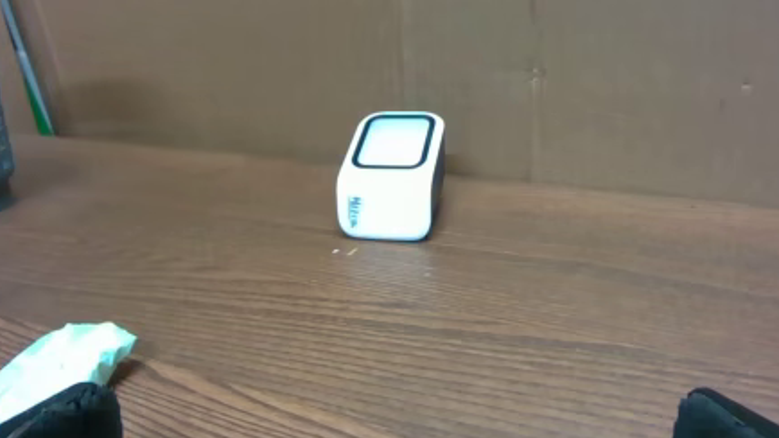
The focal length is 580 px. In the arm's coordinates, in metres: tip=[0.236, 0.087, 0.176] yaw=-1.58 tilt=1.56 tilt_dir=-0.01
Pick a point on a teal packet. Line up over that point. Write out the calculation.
Teal packet: at (74, 356)
Where the gripper would land: below the picture
Gap right in the picture ≈ -0.222 m
Gap up in the picture ≈ 0.221 m
Picture right, in the arm's axes = (cos(yaw), sin(yaw)) = (cos(-1.58), sin(-1.58)) = (-0.009, -1.000)
Picture up, in the arm's axes = (-sin(yaw), cos(yaw)) = (1.000, -0.009)
Move = gap right × picture right + gap up × picture up = -0.222 × (-0.009, -1.000) + 0.221 × (1.000, -0.009) = (0.223, 0.220) m
Target = tip + move = (0.236, 0.087) + (0.223, 0.220) = (0.459, 0.307) m
Length of the move = √(0.223² + 0.220²) = 0.313 m
Lined up before the move (within 0.02 m)? 0.313 ≥ 0.02, so no
